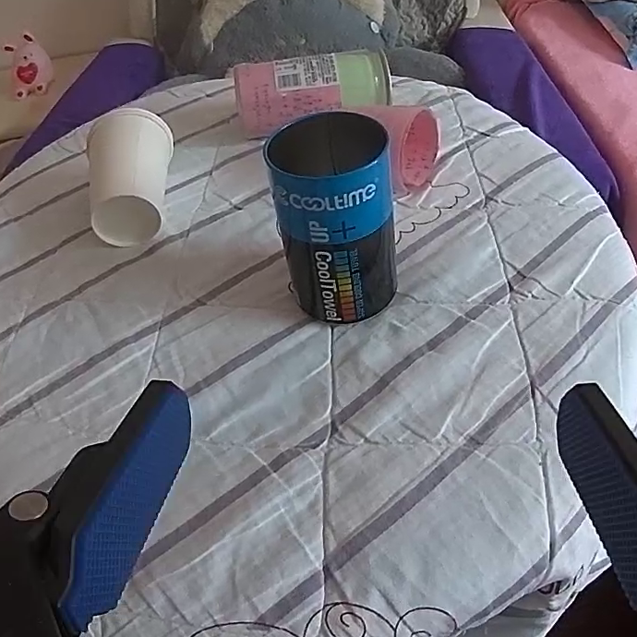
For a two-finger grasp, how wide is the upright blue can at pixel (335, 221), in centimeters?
Around 6 cm
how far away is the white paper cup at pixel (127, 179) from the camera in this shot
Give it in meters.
Around 0.38 m
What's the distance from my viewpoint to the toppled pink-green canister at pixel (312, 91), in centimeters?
Around 47 cm
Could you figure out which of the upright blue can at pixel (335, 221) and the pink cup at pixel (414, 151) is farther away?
The pink cup
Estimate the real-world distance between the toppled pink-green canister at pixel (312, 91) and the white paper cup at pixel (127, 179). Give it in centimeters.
Around 18 cm
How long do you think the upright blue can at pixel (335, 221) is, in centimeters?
Around 12 cm
